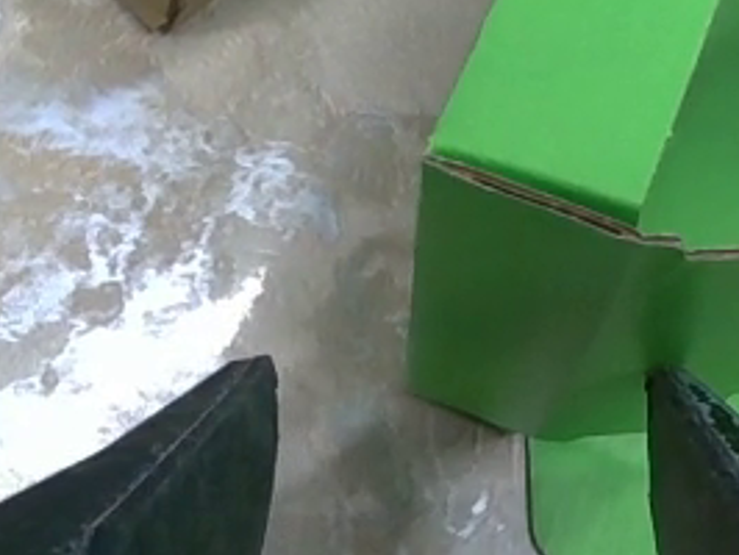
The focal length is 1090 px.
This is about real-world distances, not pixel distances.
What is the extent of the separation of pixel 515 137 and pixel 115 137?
0.097m

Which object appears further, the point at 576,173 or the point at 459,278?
the point at 459,278

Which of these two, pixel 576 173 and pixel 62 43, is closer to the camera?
pixel 576 173

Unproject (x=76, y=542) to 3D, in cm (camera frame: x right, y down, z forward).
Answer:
(-2.3, 2.1, 9.1)

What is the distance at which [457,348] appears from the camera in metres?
0.155

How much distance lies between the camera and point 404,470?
0.182m

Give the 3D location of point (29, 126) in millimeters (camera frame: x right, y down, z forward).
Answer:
(-54, -25, 183)

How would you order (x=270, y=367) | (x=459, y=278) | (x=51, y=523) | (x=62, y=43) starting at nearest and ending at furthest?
(x=51, y=523)
(x=459, y=278)
(x=270, y=367)
(x=62, y=43)

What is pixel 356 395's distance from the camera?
0.184 m

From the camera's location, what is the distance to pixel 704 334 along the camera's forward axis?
0.134 m

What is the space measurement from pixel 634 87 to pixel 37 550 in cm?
7.0

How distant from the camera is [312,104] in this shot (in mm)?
200

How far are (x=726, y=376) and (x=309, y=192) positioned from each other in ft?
0.263

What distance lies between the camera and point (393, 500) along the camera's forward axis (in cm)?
18.0

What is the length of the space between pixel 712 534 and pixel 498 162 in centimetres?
4.2

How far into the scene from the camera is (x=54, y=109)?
0.606ft

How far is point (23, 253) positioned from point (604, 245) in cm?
10.1

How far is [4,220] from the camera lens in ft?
0.578

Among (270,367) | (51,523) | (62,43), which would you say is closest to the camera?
(51,523)

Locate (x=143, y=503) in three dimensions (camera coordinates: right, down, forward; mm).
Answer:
(-20, 20, 100)

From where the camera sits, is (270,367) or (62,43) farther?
(62,43)

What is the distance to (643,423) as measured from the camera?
17.8cm
